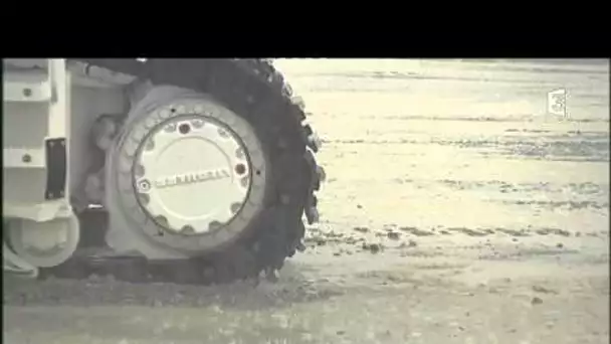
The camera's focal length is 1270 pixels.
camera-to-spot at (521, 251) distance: 12 ft
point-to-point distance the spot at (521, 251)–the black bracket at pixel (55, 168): 5 ft
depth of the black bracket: 12 ft
